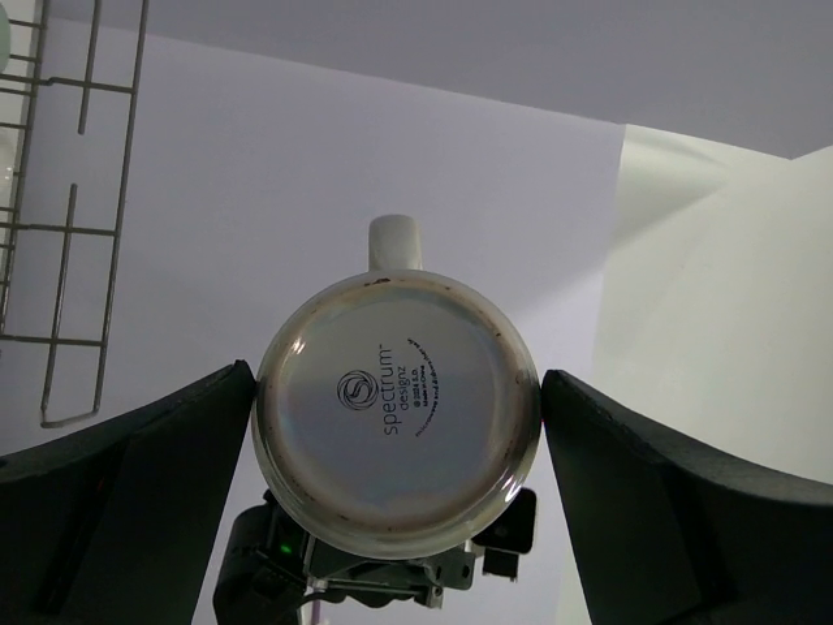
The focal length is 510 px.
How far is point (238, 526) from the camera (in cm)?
38.6
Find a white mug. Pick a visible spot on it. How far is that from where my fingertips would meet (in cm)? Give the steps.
Where the fingertips would meet: pixel (394, 376), depth ≈ 14.9 cm
White mug: pixel (397, 417), depth ≈ 13.0 cm
Forward = object depth - fingertip depth = 13.0 - 14.9 = -1.9 cm
Right of the fingertips ≈ 0.2 cm
Down from the fingertips ≈ 0.8 cm
Distance = √(forward² + right² + down²) = √((-1.9)² + 0.2² + 0.8²) = 2.1 cm
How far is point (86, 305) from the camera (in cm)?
70.7
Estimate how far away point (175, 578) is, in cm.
10.4
